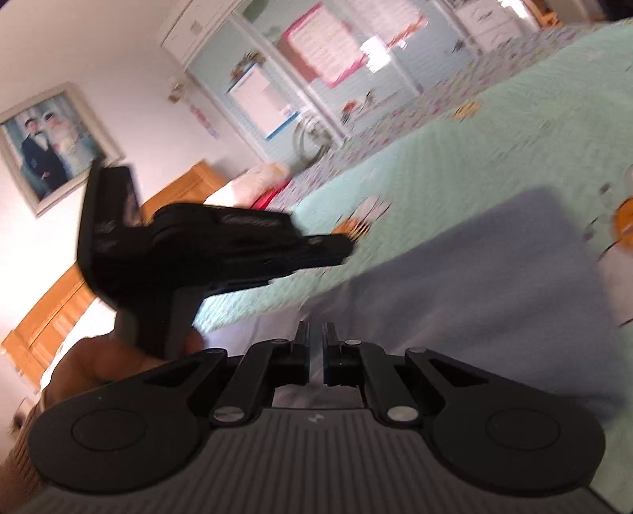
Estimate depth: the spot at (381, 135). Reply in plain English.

The z-distance from the camera to the spot at (381, 135) is 0.87 m.

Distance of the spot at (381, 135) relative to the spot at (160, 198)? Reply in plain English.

Between the spot at (160, 198) and the spot at (381, 135), the distance is 1.33 m.

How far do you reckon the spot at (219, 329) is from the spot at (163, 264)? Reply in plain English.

The direct distance between the spot at (219, 329) and the spot at (163, 264) works out to 0.37 m.

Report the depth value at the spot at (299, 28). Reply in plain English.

The spot at (299, 28) sits 1.75 m from the camera.

